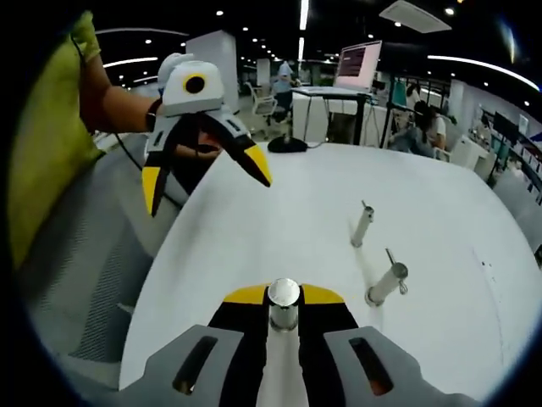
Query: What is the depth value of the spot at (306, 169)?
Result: 40.5 cm
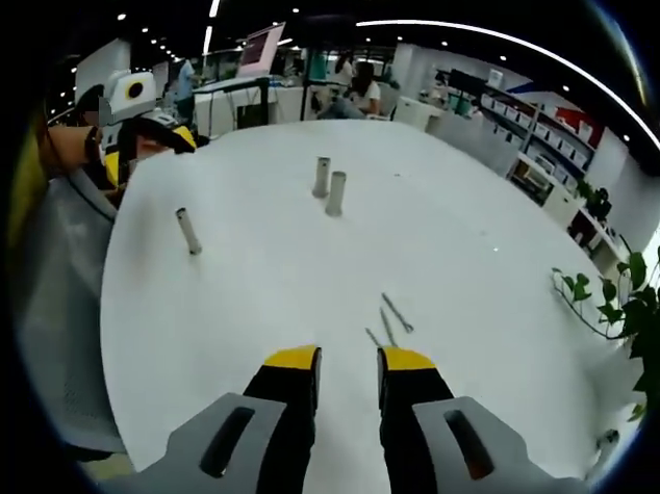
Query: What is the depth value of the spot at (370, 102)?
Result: 181.4 cm
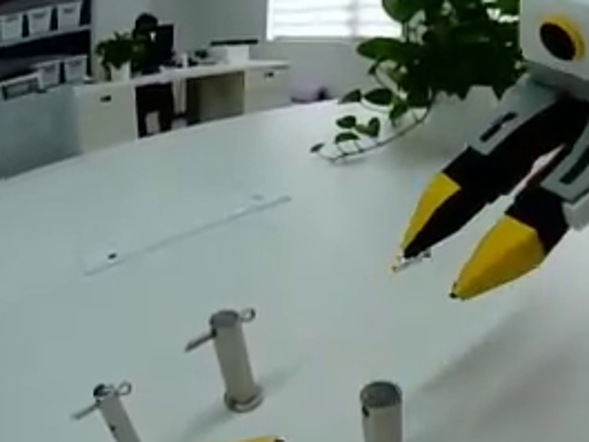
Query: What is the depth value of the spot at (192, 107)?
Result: 387.9 cm
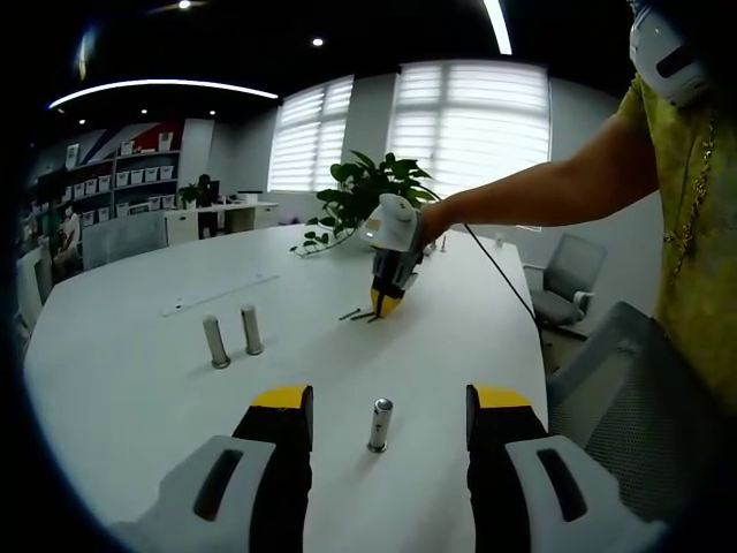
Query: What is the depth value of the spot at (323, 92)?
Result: 274.7 cm
